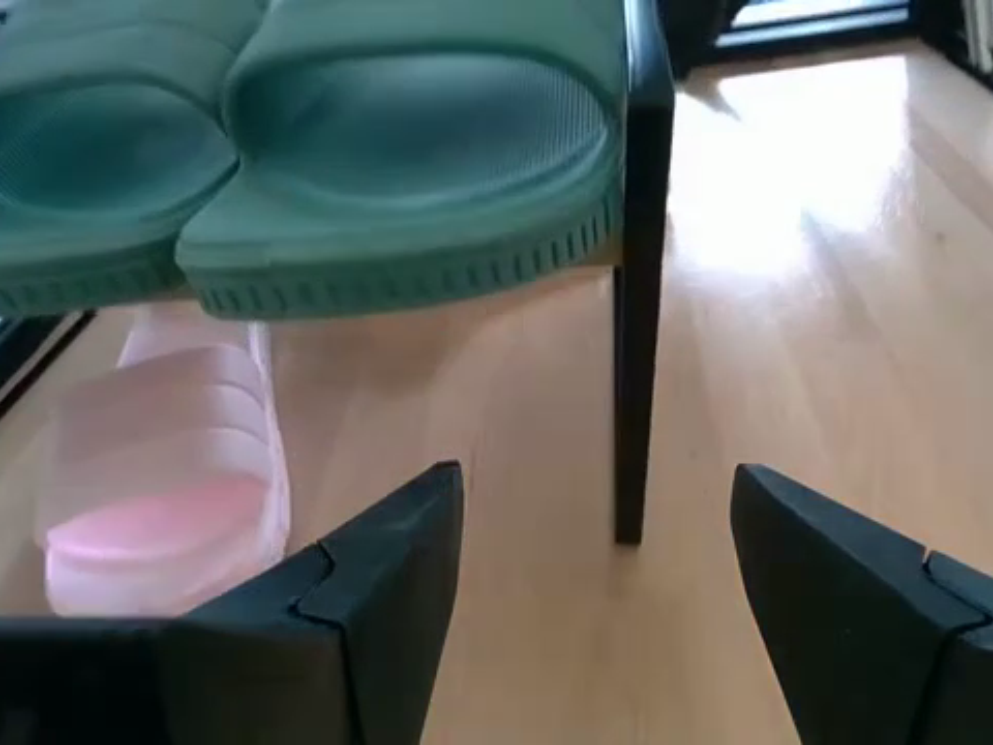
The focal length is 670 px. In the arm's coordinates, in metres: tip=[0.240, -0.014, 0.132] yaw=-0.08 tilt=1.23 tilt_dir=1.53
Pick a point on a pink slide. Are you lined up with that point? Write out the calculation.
Pink slide: at (166, 485)
Where the gripper would land if lowered straight down: below the picture
Gap right in the picture ≈ -0.188 m
Gap up in the picture ≈ 0.121 m
Picture right, in the arm's axes = (cos(yaw), sin(yaw)) = (cos(-0.08), sin(-0.08)) = (0.997, -0.080)
Picture up, in the arm's axes = (-sin(yaw), cos(yaw)) = (0.080, 0.997)
Move = gap right × picture right + gap up × picture up = -0.188 × (0.997, -0.080) + 0.121 × (0.080, 0.997) = (-0.178, 0.136) m
New position = tip + move = (0.240, -0.014) + (-0.178, 0.136) = (0.062, 0.122) m
Length of the move = √((-0.178)² + 0.136²) = 0.224 m
Lined up (within 0.02 m)? 0.224 ≥ 0.02, so no
